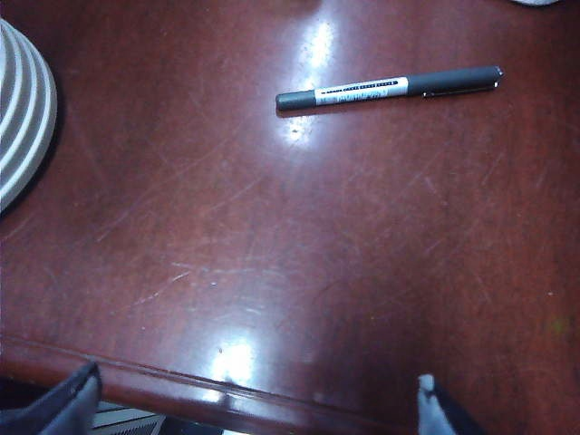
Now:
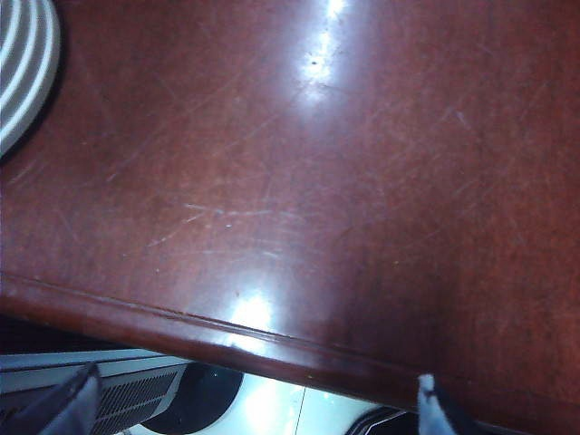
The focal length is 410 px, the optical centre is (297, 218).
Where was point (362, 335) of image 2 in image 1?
[341, 391]
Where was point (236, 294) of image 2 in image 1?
[220, 352]
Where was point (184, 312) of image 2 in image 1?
[168, 370]
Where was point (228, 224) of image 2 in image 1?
[213, 282]
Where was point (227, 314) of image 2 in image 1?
[210, 372]
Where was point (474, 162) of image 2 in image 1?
[441, 223]
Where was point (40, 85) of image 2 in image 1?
[36, 150]
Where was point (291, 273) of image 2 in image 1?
[273, 329]
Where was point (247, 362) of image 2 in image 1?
[230, 419]
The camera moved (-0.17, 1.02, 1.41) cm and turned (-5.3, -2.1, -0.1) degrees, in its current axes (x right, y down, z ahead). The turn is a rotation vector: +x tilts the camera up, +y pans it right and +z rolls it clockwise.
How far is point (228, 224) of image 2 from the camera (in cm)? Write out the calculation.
In image 1: (213, 282)
Lens distortion: small
Without the rotation = (213, 282) rotated by (5.3, 2.1, 0.1) degrees = (229, 243)
Disparity in y = 243 - 224 = 19 px
Pixels from centre = 243 - 218 = 25 px
Depth = (focal length * move down - pixels from centre * move ahead) / disparity = (410 * 1.02 - 25 * 1.41) / 19 = (418.2 - 35.25) / 19 = 382.95 / 19 = 20.2 cm
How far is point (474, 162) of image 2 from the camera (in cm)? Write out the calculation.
In image 1: (441, 223)
Lens distortion: small
Without the rotation = (441, 223) rotated by (5.3, 2.1, 0.1) degrees = (459, 185)
Disparity in y = 185 - 162 = 23 px
Pixels from centre = 185 - 218 = -33 px
Depth = (focal length * move down - pixels from centre * move ahead) / disparity = (410 * 1.02 - (-33) * 1.41) / 23 = (418.2 - (-46.53)) / 23 = 464.73 / 23 = 20.2 cm
